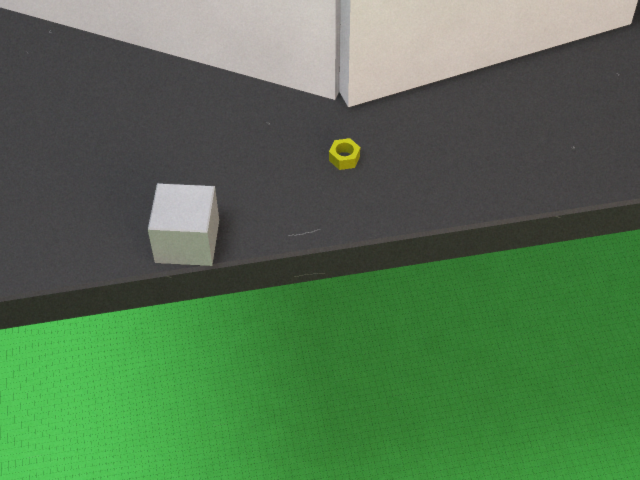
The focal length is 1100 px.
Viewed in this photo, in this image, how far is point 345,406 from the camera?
1597mm

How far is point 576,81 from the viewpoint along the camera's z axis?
68.5 cm

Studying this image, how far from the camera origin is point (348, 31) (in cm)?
62.2

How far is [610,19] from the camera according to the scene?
70.0 cm

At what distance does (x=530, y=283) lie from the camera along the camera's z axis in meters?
1.725

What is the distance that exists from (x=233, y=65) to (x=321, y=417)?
0.972m

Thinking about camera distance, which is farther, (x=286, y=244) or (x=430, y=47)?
(x=430, y=47)

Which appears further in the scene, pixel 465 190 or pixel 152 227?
pixel 465 190

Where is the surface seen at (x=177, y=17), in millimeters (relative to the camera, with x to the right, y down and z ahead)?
(-87, -136, 672)

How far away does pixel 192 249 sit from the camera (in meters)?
0.590

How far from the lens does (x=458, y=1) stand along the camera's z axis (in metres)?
0.634

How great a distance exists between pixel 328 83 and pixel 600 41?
0.182 meters

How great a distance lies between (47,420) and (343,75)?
107.5cm

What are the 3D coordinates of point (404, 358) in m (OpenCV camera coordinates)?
(0.126, 0.177, 1.645)

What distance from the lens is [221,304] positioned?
1704 millimetres

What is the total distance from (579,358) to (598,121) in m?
1.033

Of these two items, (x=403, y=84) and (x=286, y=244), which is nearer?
(x=286, y=244)

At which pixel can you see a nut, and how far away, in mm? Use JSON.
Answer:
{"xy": [347, 148], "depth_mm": 647}
